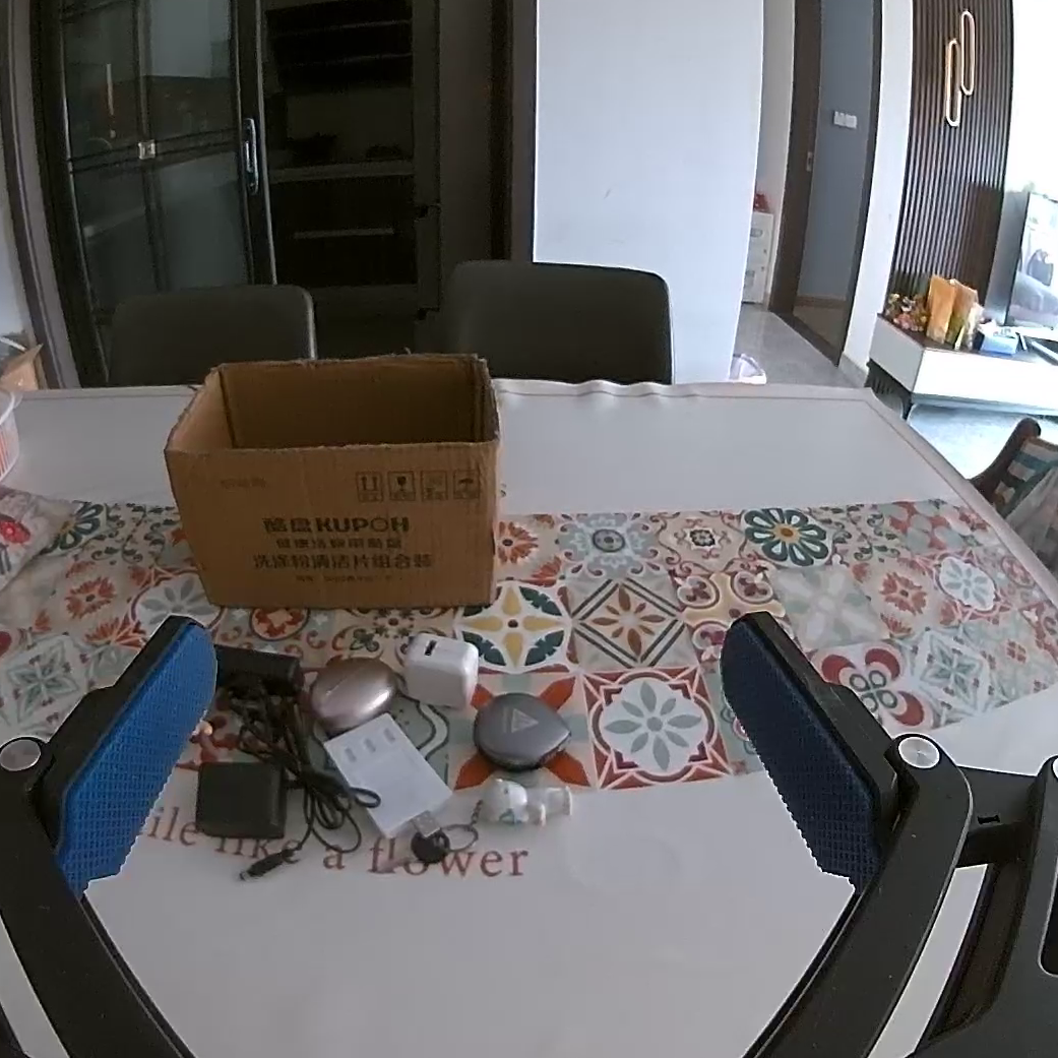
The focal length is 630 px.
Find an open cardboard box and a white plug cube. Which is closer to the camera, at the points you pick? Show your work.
Open cardboard box: at (346, 525), depth ≈ 42.8 cm
White plug cube: at (442, 668), depth ≈ 37.6 cm
Depths: 37.6 < 42.8
Answer: white plug cube
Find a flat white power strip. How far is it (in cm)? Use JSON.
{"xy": [386, 780], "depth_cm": 32.9}
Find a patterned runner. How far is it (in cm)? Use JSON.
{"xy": [655, 727], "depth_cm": 37.4}
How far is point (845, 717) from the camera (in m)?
0.073
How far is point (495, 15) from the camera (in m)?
1.418
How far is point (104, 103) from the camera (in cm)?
143.3
